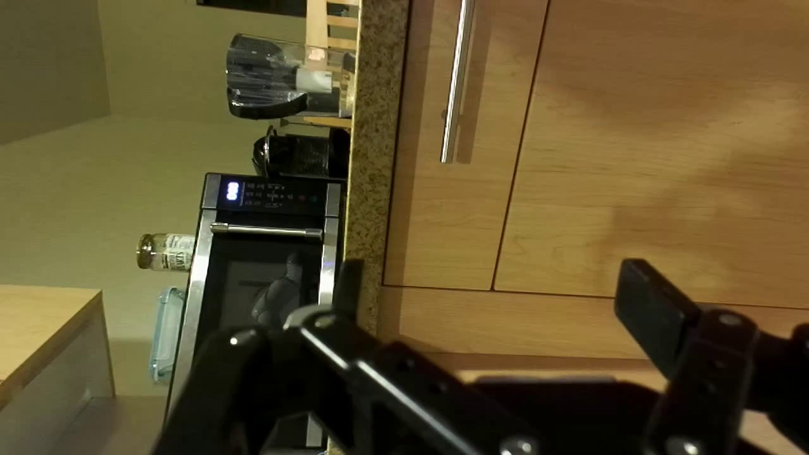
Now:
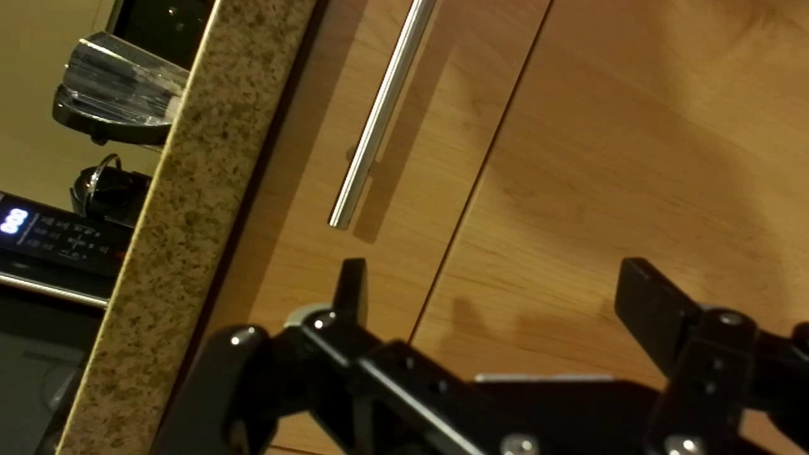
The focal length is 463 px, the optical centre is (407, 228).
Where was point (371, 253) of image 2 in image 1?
[470, 169]
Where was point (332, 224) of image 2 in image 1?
[443, 161]
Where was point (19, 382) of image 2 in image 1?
[272, 289]
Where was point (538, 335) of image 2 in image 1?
[593, 196]
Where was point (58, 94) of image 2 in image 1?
[229, 95]
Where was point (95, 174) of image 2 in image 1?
[265, 144]
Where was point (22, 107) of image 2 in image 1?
[161, 90]
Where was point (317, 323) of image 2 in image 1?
on the gripper
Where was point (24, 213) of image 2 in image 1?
[236, 184]
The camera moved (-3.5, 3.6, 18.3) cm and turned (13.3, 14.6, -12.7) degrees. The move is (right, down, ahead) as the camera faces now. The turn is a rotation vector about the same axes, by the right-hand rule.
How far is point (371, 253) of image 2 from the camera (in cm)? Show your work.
Match in image 1: (470, 169)
Lens distortion: small
Corrected for the turn = (470, 169) rotated by (-13.3, -14.6, 12.7) degrees = (351, 279)
Disparity in y = 279 - 253 = 26 px
Pixels from centre = 279 - 228 = 51 px
Depth = (focal length * move down - pixels from centre * move ahead) / disparity = (463 * 3.6 - 51 * 18.3) / 26 = (1666.8 - 933.3) / 26 = 733.5 / 26 = 28.2 cm
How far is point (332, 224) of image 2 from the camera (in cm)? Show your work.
Match in image 1: (443, 161)
Lens distortion: small
Corrected for the turn = (443, 161) rotated by (-13.3, -14.6, 12.7) degrees = (327, 265)
Disparity in y = 265 - 224 = 41 px
Pixels from centre = 265 - 228 = 37 px
Depth = (focal length * move down - pixels from centre * move ahead) / disparity = (463 * 3.6 - 37 * 18.3) / 41 = (1666.8 - 677.1) / 41 = 989.7 / 41 = 24.1 cm
